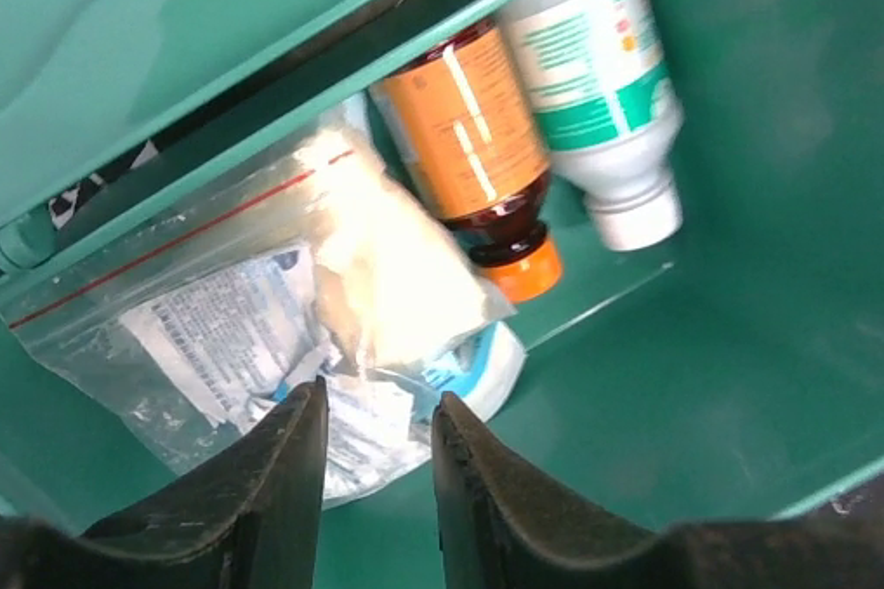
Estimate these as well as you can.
**How far does the arm still need to advance before the fingertips are even with the white bottle at (580, 30)?
(1) 13 inches (2) 4 inches (3) 2 inches (4) 7 inches**
(2) 4 inches

**Does the white bottle at (580, 30) lie left or right of the jaws?
(1) right (2) left**
(1) right

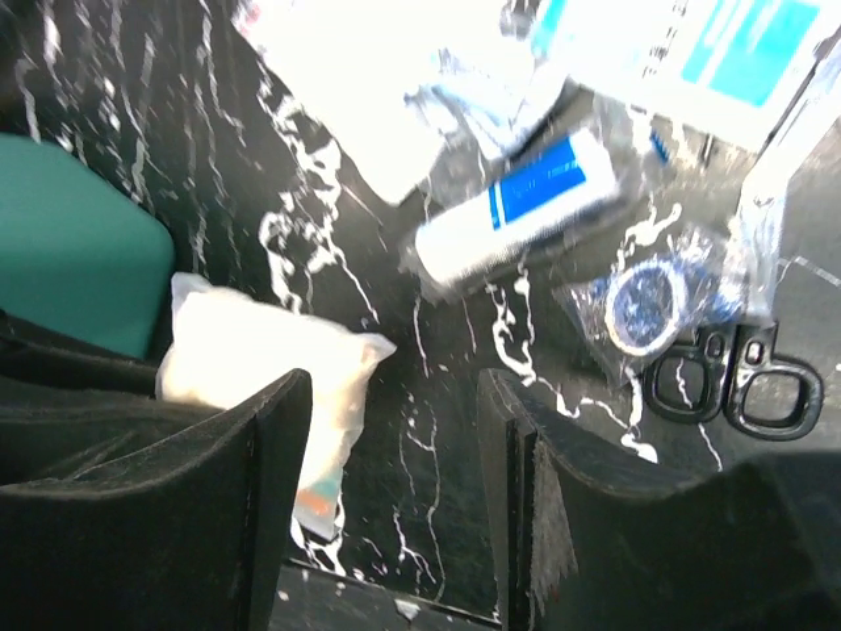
**How far does the arm still need to advance before the fingertips are even with the blue label at (743, 53)?
(1) 7 inches (2) 11 inches (3) 18 inches (4) 4 inches**
(4) 4 inches

**Does the blue label at (743, 53) lie left or right of the jaws?
(1) left (2) right**
(2) right

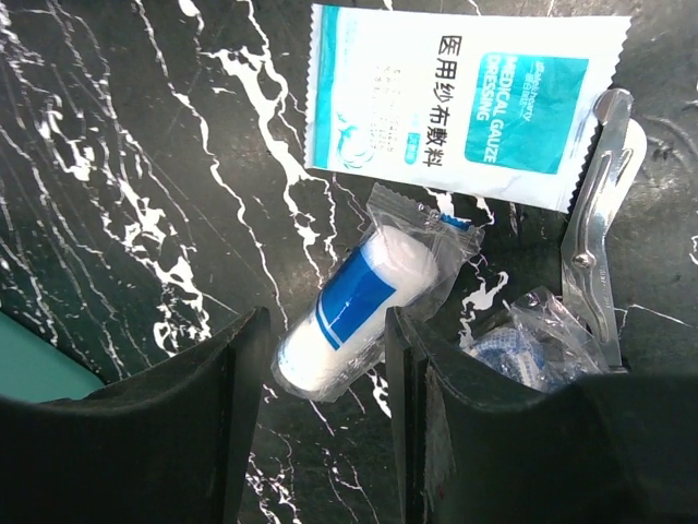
**How far does the arm still need to advance before the fingertips are even with the white packet at (452, 103)?
(1) 2 inches (2) 4 inches (3) 1 inch (4) 8 inches**
(1) 2 inches

**Does the white packet at (452, 103) lie left or right of the jaws?
(1) right (2) left**
(1) right

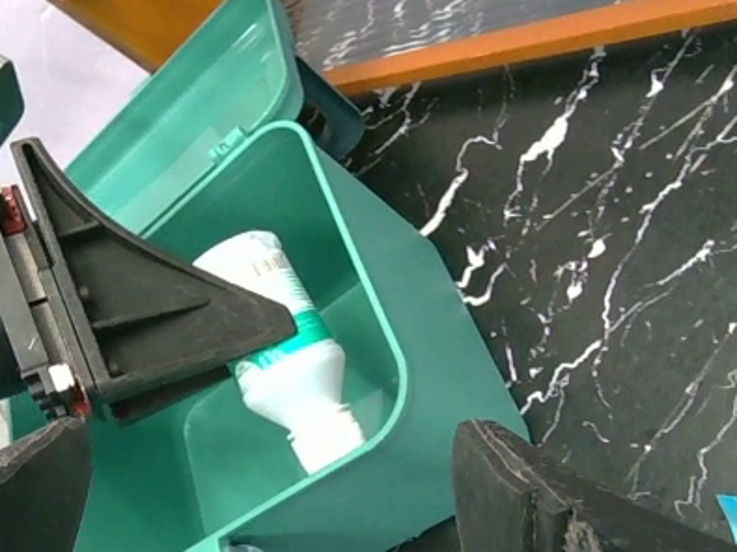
**How far does the arm still need to advance before the fingertips are even with the white bottle?
(1) 2 inches (2) 4 inches**
(2) 4 inches

